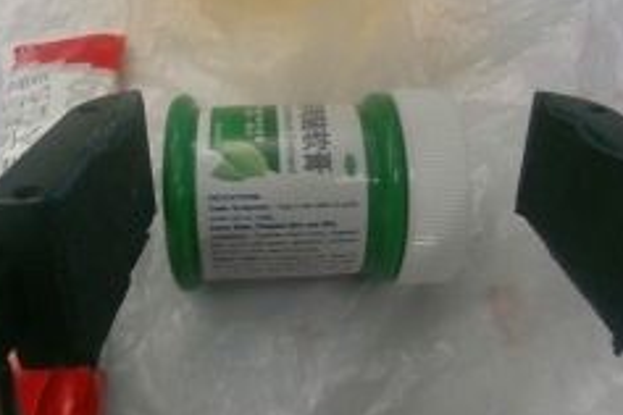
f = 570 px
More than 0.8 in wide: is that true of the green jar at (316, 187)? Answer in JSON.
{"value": true}
